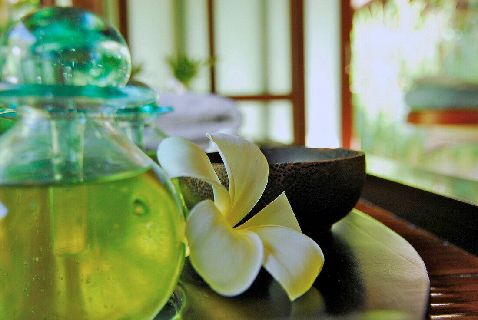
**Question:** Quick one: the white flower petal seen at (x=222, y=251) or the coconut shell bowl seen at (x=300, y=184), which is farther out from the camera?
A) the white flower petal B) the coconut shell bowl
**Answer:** B

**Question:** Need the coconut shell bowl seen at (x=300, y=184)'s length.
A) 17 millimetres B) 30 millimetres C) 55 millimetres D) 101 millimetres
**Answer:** D

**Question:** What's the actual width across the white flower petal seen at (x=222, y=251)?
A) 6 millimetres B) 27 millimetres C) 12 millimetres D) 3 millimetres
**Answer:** B

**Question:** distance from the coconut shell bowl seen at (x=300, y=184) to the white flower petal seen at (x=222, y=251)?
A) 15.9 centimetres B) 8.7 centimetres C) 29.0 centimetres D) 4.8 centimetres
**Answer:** B

